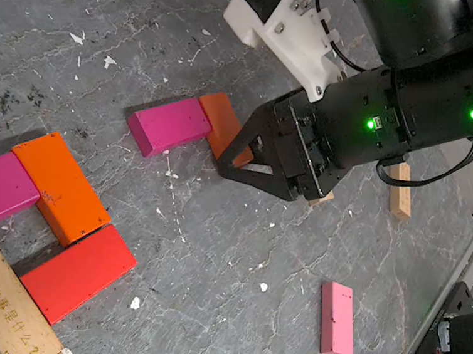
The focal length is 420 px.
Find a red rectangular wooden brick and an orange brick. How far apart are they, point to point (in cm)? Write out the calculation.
Red rectangular wooden brick: at (78, 274), depth ≈ 23.8 cm
Orange brick: at (73, 211), depth ≈ 24.6 cm
Offset in the image plane ≈ 3.4 cm
Depth offset = 24.6 − 23.8 = 0.8 cm
Distance = √(offset in the image plane² + depth offset²) = √(3.4² + 0.8²) = 3.5 cm
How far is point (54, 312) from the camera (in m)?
0.225
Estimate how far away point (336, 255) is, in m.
0.422
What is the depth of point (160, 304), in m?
0.281
